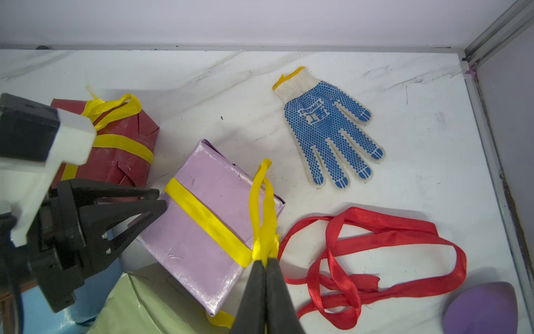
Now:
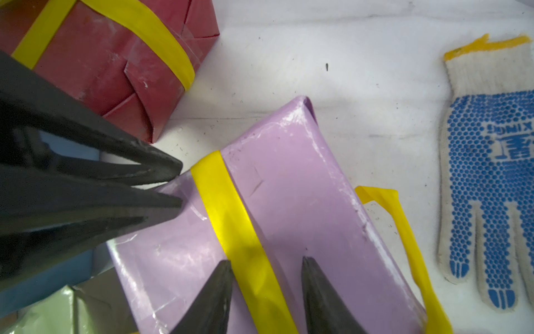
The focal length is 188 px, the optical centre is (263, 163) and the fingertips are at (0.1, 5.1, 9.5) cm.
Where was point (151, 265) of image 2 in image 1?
[160, 236]
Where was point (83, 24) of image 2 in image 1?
[93, 154]
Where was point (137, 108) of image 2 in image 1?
[129, 182]
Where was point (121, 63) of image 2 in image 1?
[115, 163]
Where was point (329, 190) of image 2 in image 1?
[221, 169]
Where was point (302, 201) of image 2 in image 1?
[212, 178]
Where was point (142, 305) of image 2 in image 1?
[161, 254]
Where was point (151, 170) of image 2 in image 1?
[146, 198]
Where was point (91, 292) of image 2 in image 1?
[136, 273]
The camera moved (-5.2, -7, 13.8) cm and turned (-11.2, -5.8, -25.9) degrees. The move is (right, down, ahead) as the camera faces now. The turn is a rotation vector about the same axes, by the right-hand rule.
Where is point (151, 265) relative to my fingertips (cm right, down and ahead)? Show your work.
Same point in image 1: (160, 236)
Lens distortion: small
With the camera's turn undone = (160, 236) rotated by (11.2, 5.8, 25.9) degrees = (174, 152)
Parallax in y = 152 - 265 = -113 px
Pixels from centre = 152 - 163 = -11 px
Depth = (focal length · move down - pixels from centre · move ahead) / parallax = (188 · (-7) - (-11) · 13.8) / (-113) = (-1316 - (-151.8)) / (-113) = -1164.2 / (-113) = 10.3 cm
Right of the camera ≈ -6.1 cm
Down from the camera ≈ 5.2 cm
Offset = (right, down, depth) - fingertips = (-6.1, 5.2, 10.3) - (0.1, 5.1, 9.5) = (-6.2, 0.1, 0.8) cm
Between the fingers? no
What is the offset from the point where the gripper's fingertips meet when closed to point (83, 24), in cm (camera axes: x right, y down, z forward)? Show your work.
Same point in image 1: (93, 154)
Lens distortion: small
With the camera's turn undone = (93, 154) rotated by (11.2, 5.8, 25.9) degrees = (143, 50)
Parallax in x = 143 - 83 = 60 px
Pixels from centre = 143 - 263 = -120 px
Depth = (focal length · move right - pixels from centre · move ahead) / parallax = (188 · (-5.2) - (-120) · 13.8) / 60 = (-977.6 - (-1656)) / 60 = 678.4 / 60 = 11.3 cm
Right of the camera ≈ -10.9 cm
Down from the camera ≈ -7.8 cm
Offset = (right, down, depth) - fingertips = (-10.9, -7.8, 11.3) - (0.1, 5.1, 9.5) = (-11.0, -12.9, 1.8) cm
Between the fingers? no
